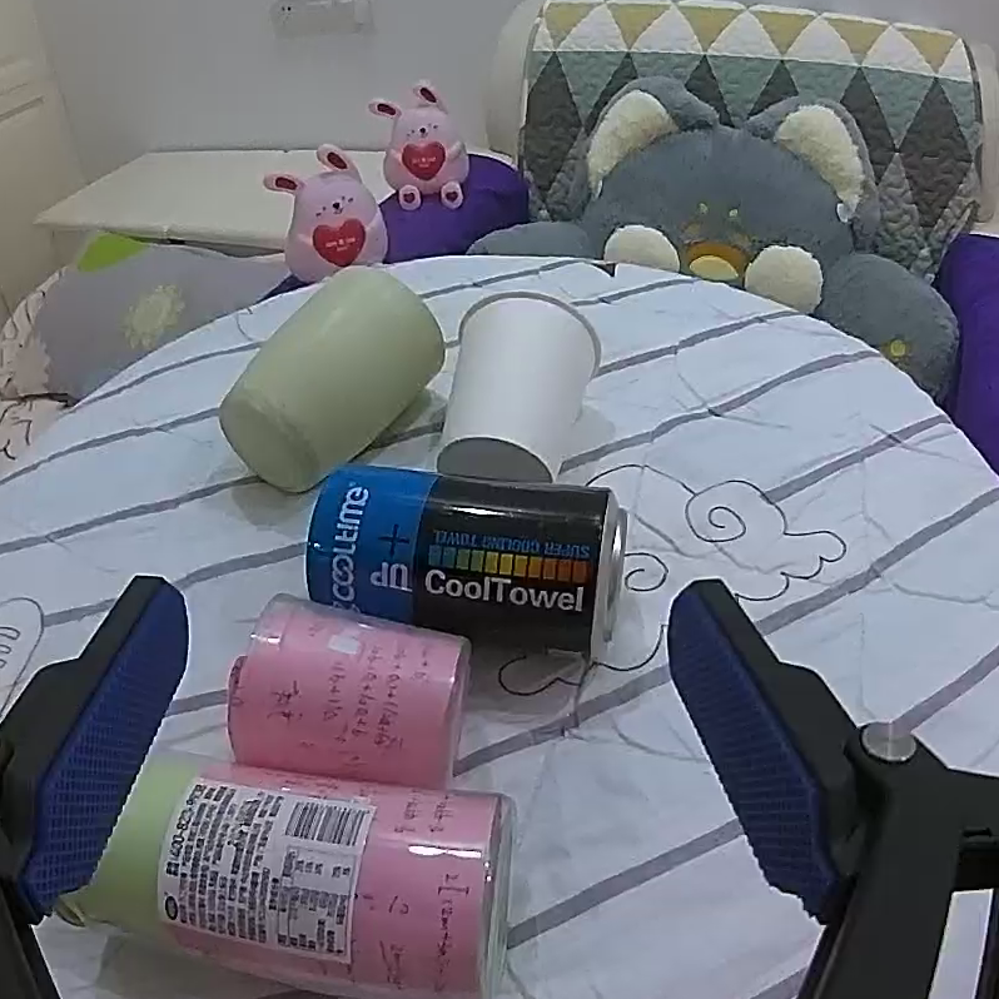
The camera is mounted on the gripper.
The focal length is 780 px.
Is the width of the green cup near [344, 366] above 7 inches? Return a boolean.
False
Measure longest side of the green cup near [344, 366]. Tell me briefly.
About 4.6 inches, I think.
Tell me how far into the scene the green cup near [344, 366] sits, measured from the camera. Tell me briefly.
Its depth is about 14.3 inches.
